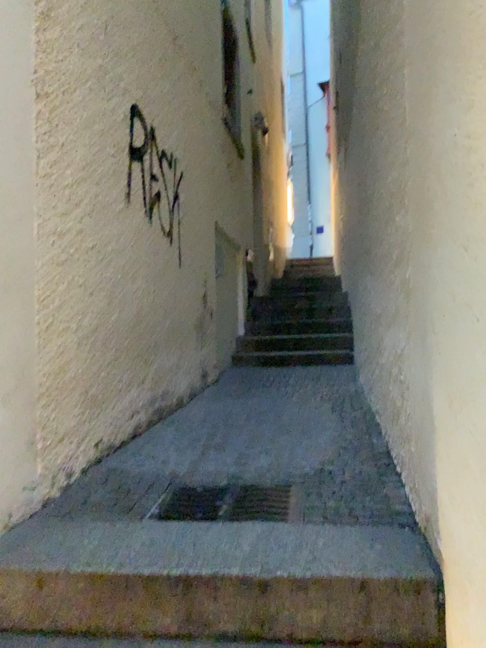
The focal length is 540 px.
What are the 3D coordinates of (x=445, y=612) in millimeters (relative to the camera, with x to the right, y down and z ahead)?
(437, 635, 1156)

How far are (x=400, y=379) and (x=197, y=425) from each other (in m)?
1.63

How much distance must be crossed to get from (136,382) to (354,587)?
6.22 ft

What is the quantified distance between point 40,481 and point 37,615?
59 cm

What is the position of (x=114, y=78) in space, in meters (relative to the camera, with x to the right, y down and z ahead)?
(-0.64, -1.20, 2.70)

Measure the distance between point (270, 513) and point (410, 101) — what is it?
1402 millimetres

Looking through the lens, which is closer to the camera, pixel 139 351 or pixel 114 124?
pixel 114 124

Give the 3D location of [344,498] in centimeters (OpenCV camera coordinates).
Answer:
(37, 66, 196)

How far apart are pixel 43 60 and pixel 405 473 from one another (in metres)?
2.01

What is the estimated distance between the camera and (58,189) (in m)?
2.13

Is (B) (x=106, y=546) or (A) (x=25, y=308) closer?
(B) (x=106, y=546)

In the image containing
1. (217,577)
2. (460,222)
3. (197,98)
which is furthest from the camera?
(197,98)

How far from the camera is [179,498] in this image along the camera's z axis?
204 cm

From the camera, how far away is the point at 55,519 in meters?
1.84

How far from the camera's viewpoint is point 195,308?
4.41 metres

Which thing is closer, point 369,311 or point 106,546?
point 106,546

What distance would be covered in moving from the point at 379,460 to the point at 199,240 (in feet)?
9.09

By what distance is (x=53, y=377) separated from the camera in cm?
206

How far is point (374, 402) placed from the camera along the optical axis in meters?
3.25

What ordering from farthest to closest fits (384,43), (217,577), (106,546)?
(384,43)
(106,546)
(217,577)

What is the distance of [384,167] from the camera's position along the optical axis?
226 cm

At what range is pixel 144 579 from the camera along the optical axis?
4.64ft

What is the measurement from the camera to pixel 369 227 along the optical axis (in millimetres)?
3346
